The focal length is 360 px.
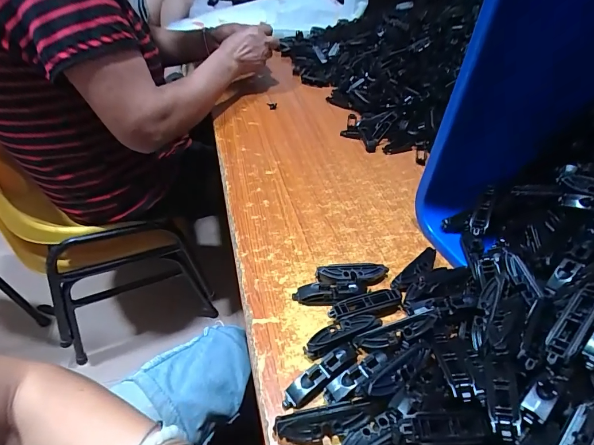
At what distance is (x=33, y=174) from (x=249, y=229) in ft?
1.386

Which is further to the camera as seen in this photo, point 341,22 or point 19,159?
point 341,22

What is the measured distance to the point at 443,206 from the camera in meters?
0.453

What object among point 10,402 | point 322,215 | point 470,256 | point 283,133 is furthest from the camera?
point 283,133

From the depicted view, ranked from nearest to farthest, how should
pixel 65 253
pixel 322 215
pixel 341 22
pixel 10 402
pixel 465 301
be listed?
pixel 10 402
pixel 465 301
pixel 322 215
pixel 65 253
pixel 341 22

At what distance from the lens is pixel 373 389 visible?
0.280m

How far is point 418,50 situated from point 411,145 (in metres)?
0.342

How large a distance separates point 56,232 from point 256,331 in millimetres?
512

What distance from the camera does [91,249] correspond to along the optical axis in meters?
0.754

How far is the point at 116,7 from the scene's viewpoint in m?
0.439

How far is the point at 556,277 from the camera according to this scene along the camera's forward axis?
332 mm

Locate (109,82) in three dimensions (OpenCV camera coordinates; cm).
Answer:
(-24.1, -17.9, 45.6)

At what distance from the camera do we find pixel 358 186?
540mm

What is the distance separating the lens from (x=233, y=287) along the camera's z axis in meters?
1.108

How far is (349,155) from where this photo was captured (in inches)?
23.69

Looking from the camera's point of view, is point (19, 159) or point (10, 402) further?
point (19, 159)

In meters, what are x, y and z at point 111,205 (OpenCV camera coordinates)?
(-0.340, -0.032, 0.652)

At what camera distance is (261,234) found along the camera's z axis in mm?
448

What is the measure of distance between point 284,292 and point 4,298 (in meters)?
0.862

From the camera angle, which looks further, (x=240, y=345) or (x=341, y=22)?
(x=341, y=22)

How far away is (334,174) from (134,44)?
32.8 cm

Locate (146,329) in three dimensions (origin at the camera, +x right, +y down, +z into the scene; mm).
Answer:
(-425, 301, 1001)

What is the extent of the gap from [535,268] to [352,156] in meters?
0.330
